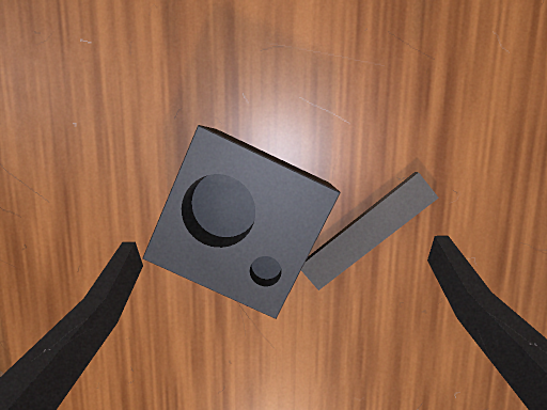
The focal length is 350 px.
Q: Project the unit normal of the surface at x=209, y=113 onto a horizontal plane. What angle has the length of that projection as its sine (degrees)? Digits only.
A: 0
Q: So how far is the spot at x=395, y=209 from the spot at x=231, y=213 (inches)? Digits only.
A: 3
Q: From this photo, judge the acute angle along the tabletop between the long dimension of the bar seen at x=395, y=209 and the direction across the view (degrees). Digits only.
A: 40
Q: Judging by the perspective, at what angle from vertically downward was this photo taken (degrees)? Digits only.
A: 10
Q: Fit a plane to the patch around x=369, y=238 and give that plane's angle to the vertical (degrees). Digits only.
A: 90
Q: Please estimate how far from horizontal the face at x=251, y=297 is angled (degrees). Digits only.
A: 0
